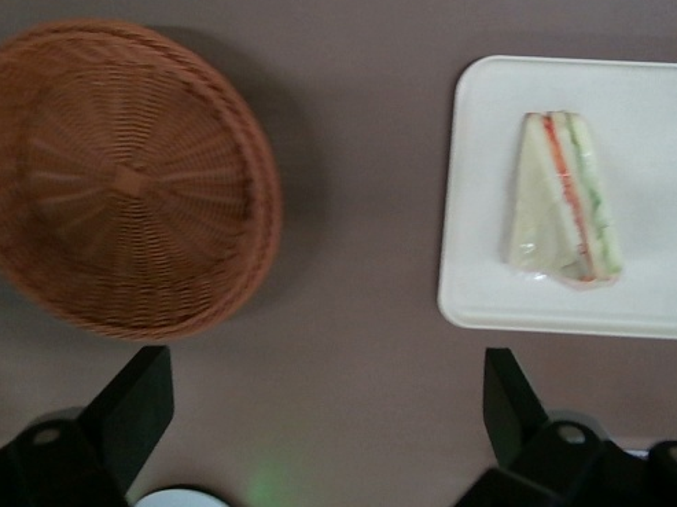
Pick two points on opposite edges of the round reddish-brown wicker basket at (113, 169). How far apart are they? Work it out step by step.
Physical size ≈ 28.8 cm
Edge pixels: (20, 34), (213, 323)
Size in the image = √((213 − 20)² + (323 − 34)²) = 348 px
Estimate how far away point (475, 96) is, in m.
0.459
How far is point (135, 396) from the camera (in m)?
0.125
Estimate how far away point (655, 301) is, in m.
0.515
